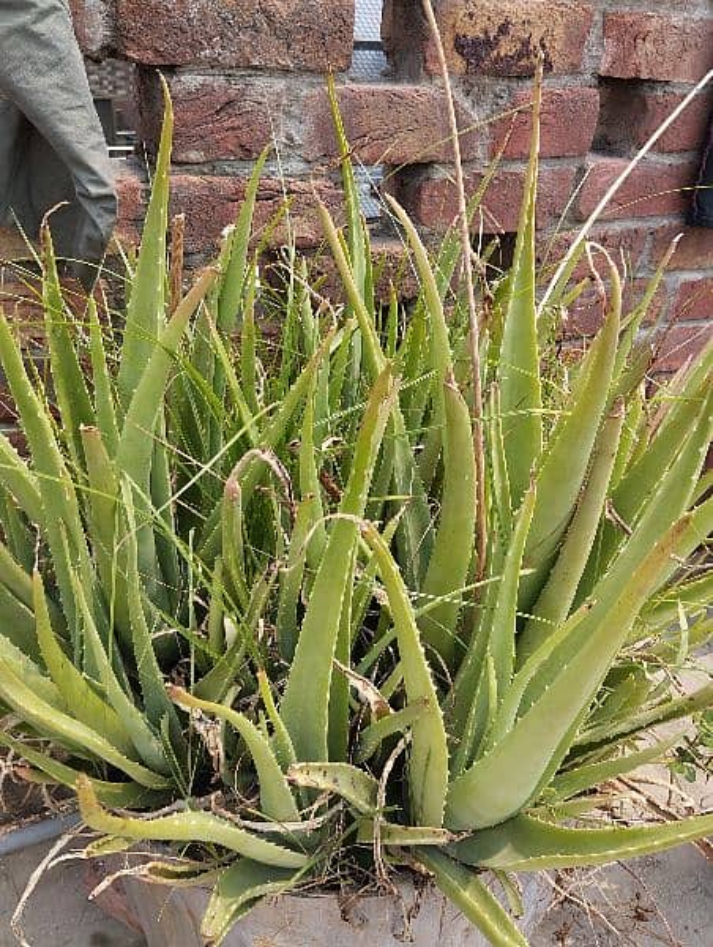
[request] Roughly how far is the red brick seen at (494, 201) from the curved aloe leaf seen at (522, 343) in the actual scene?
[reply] 2.4 ft
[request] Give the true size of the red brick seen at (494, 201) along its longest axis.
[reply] 0.7 ft
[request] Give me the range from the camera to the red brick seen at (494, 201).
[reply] 6.3 ft
